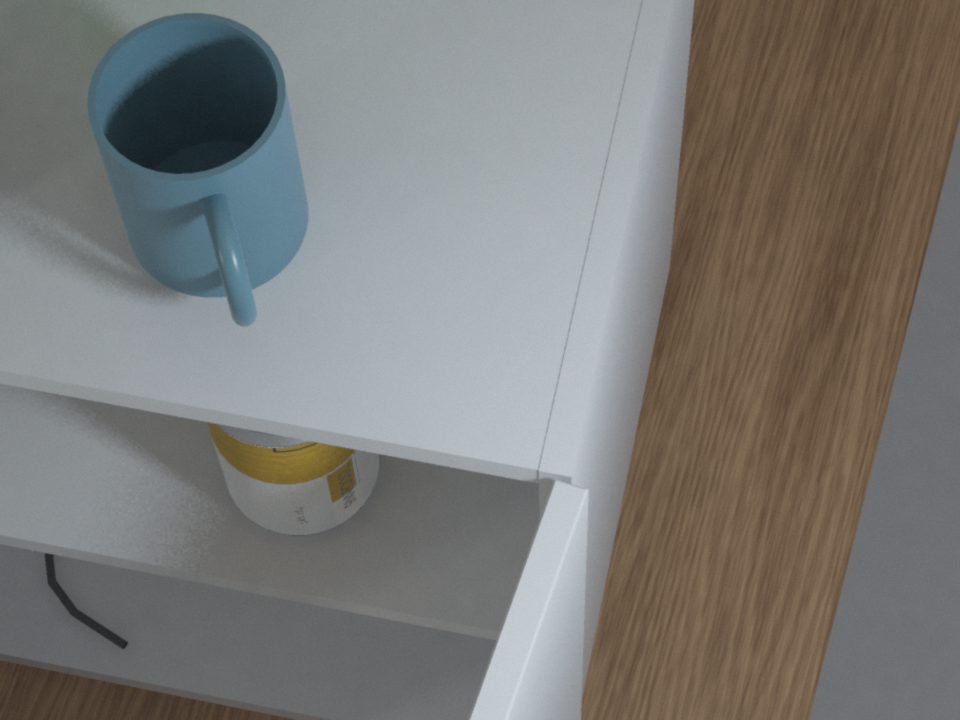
1. What distance is the mug seen at (194, 123) from the camera at?
approx. 0.96 m
2. Give me the range from the camera to pixel (44, 595).
approx. 1.30 m
3. Depth estimate for pixel (870, 224), please.
approx. 1.41 m
4. Tell me the distance from the viewpoint to pixel (849, 93).
approx. 1.45 m
